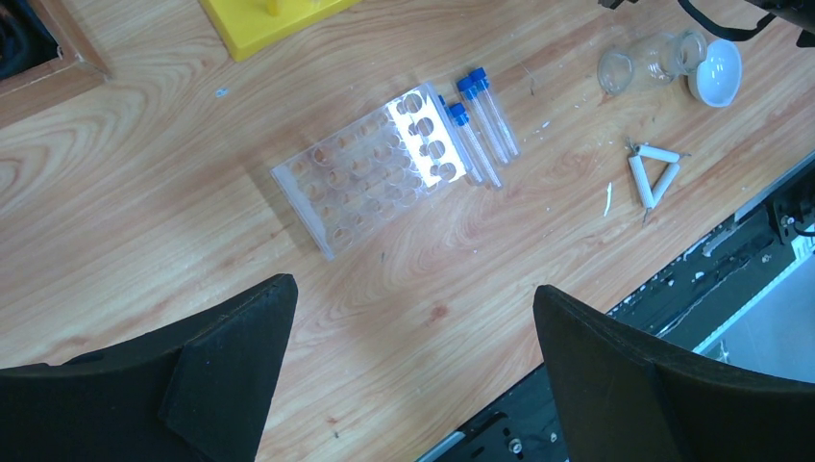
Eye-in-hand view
Question: Which sideways direction, right or left, would bring the gripper nearer to the yellow holed block located at (253, 23) as the camera sees it?
Options: right | left
Answer: left

Question: Nudge the blue cap located at (465, 84) a little leftward in the picture: are the yellow holed block located at (253, 23) and the blue cap located at (465, 84) then further apart or closer together?
Options: further apart | closer together
Answer: closer together

Question: Taking x to grow rightward, would the offset dx = x_centre - x_object for the white dish located at (714, 82) be positive or negative?
Options: negative | positive
Answer: negative

Question: Which vertical rule-of-thirds line is the white dish located at (714, 82) nearer to: left or right?
Options: right | left
Answer: right

